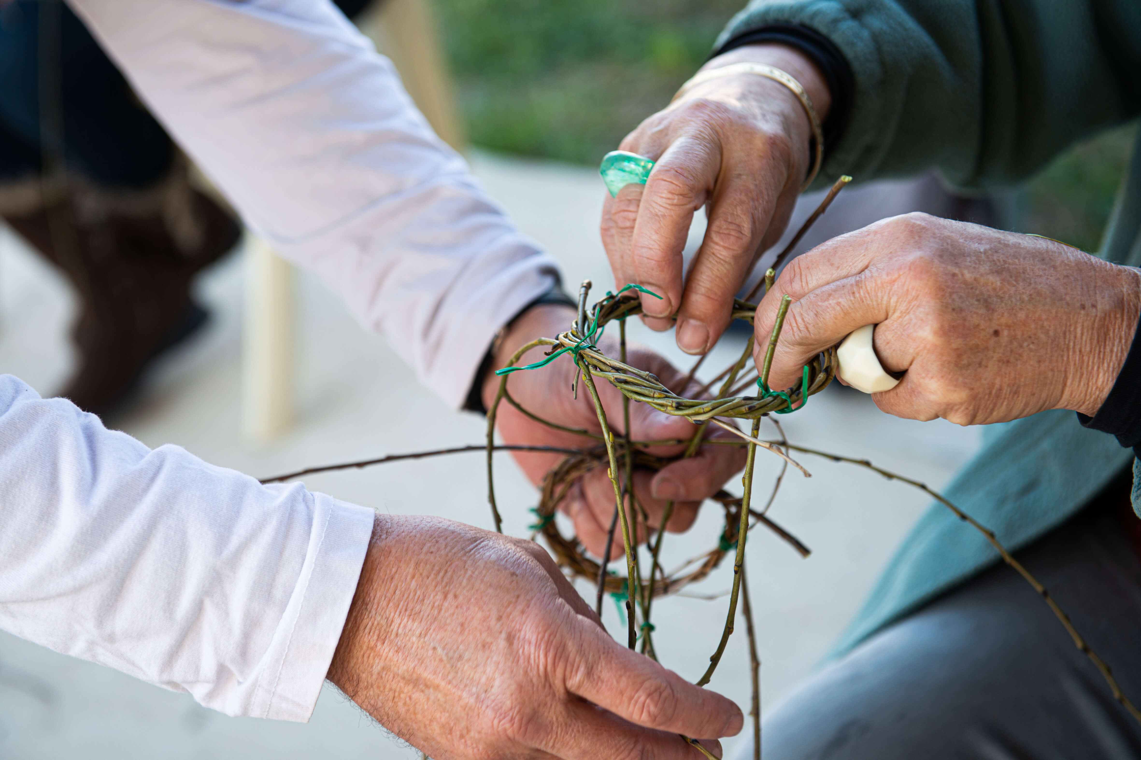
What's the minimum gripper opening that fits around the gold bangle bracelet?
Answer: 58 mm
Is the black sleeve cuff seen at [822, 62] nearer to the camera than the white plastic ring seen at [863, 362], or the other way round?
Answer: the white plastic ring
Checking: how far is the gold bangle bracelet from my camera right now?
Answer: 518 mm
